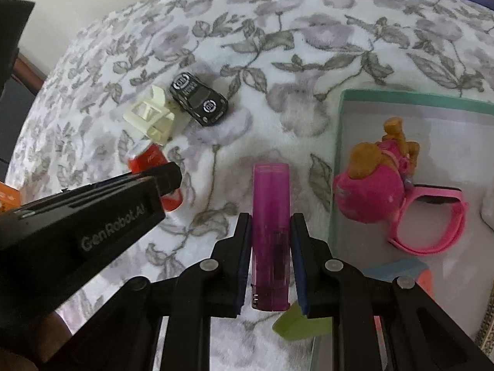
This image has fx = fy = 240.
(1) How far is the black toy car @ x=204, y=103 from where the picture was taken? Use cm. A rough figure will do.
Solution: 21 centimetres.
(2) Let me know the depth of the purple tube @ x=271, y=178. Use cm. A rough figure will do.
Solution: 12 centimetres.
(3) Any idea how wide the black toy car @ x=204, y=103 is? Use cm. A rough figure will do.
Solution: 3 centimetres.
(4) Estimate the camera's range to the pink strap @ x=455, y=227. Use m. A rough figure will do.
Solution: 0.12 metres.
